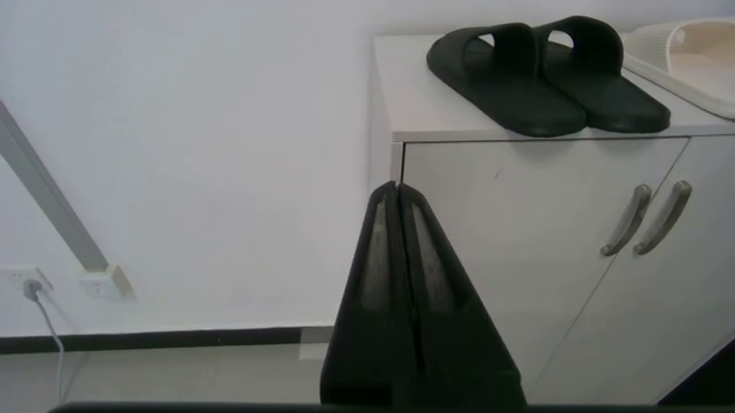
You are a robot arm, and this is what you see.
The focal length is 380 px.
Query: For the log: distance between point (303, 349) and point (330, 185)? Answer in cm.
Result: 53.9 centimetres
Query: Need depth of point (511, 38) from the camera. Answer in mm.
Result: 401 millimetres
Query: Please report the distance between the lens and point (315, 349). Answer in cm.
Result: 102.6 centimetres
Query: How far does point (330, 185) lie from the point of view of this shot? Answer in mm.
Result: 723 millimetres
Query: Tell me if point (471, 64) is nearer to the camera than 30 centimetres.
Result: No
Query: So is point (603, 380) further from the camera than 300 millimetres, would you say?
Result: Yes
